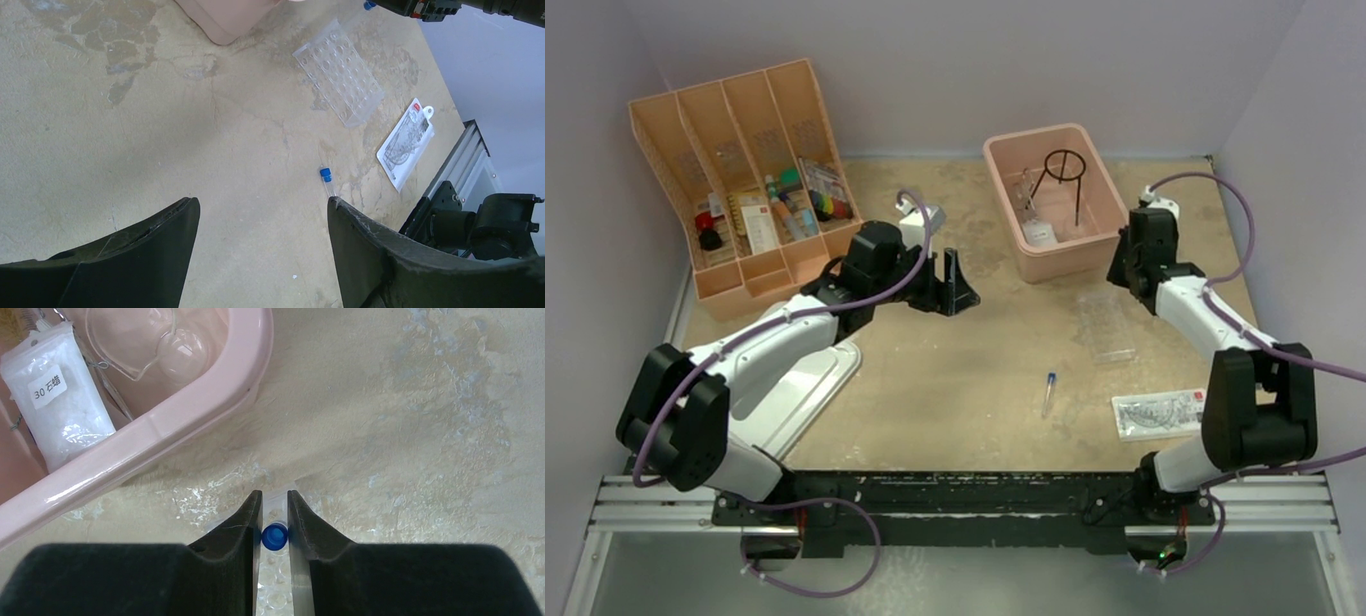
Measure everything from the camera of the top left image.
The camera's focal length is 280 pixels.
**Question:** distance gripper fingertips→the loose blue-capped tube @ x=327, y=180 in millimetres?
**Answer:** 231 mm

